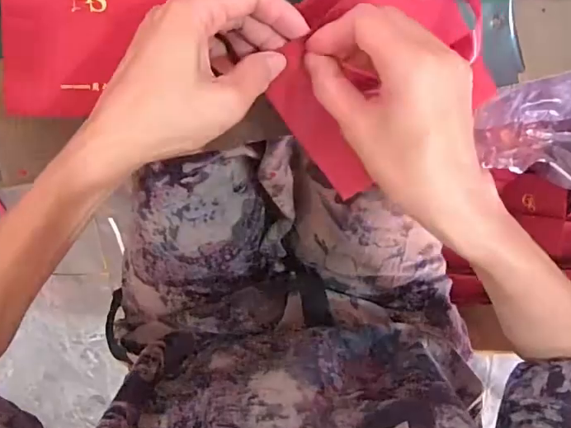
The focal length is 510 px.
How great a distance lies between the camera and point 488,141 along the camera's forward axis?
2.399 feet

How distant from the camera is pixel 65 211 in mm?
245

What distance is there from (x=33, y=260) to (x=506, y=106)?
654mm

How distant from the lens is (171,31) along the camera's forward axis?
230mm

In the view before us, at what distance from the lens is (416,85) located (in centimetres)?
23.2

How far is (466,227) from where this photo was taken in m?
0.266

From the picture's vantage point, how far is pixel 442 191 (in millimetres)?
254

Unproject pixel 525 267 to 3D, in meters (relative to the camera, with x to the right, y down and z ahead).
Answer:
(0.147, 0.039, 0.291)

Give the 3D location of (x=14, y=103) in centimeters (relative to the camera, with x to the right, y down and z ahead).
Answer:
(-19.7, -7.2, 32.6)

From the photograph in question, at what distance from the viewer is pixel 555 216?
79.8 cm

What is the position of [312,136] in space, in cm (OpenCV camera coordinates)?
(1.8, -5.1, 33.1)

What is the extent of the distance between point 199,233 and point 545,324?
0.293 meters

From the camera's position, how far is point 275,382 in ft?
1.070

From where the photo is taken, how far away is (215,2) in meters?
0.240
